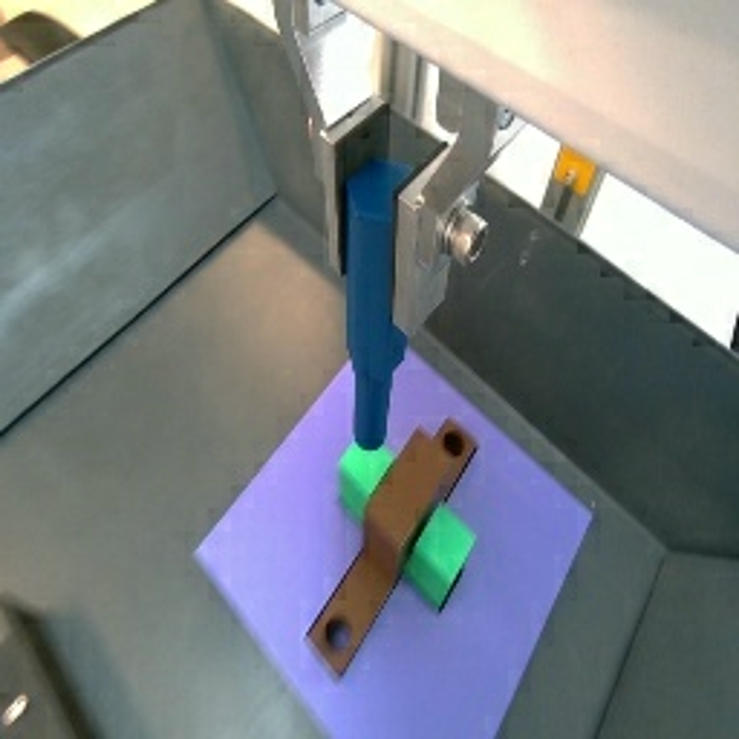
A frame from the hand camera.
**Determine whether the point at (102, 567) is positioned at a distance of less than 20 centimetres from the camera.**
no

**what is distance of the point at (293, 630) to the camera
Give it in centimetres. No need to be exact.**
33 centimetres, roughly.

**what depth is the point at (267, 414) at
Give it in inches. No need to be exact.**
Estimated at 18 inches.

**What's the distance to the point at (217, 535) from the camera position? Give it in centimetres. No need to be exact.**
About 36 centimetres.

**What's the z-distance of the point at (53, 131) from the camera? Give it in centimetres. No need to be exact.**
Close to 47 centimetres.

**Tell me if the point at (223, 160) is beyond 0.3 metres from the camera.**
yes

